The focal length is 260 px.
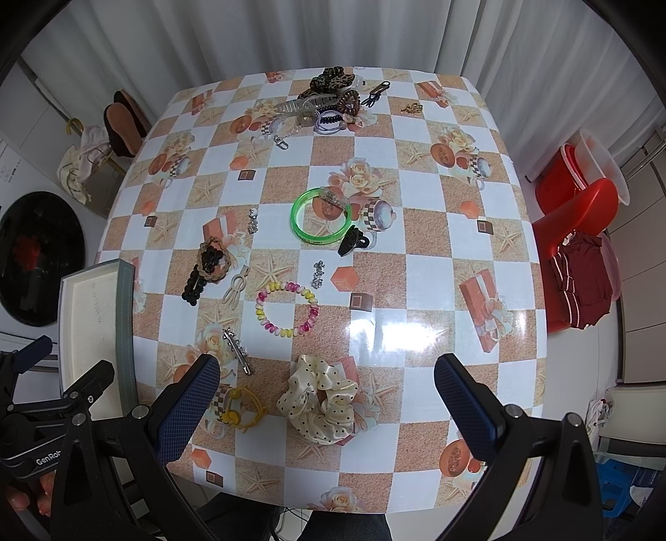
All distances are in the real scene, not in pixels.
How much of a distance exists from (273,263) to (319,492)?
0.948 ft

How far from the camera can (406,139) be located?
346mm

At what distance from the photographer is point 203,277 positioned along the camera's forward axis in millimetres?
298

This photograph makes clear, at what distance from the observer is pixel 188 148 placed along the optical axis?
0.37 m

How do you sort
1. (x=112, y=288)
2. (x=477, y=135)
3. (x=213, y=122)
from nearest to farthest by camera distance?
(x=112, y=288), (x=477, y=135), (x=213, y=122)

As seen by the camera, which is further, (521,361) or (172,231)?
(172,231)

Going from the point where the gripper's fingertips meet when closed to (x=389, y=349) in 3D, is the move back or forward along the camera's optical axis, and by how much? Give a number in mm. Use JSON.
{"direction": "forward", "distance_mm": 143}

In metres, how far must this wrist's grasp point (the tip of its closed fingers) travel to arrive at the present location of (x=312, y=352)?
0.15

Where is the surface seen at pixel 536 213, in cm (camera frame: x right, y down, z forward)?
(104.3, -34.8, 91.5)

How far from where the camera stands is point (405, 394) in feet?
0.85

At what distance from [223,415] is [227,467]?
0.08 meters

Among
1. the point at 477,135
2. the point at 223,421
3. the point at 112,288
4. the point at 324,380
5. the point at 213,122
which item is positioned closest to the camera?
the point at 324,380

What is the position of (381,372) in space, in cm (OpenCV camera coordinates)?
(6.1, 9.8, 26.7)

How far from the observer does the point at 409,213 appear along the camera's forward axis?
31.2 cm

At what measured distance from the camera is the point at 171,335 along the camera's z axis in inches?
11.46

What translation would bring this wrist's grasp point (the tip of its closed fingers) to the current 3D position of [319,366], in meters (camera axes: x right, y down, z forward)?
(-0.008, 0.043, 0.108)

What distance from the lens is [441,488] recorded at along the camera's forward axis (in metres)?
0.22

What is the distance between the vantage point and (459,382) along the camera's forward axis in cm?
8.2

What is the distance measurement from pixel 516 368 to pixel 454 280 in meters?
0.14

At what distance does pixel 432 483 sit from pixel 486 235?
331 mm

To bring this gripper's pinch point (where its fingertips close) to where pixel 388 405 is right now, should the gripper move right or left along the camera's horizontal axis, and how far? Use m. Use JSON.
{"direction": "right", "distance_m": 0.067}

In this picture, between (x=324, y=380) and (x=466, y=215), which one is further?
(x=466, y=215)

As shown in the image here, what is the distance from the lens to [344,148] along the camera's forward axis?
346 mm

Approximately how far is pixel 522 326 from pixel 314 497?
0.34 metres

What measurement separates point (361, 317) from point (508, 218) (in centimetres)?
26.2

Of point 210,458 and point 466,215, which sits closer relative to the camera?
point 210,458

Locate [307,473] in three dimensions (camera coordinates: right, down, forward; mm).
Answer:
(-22, 222, 239)
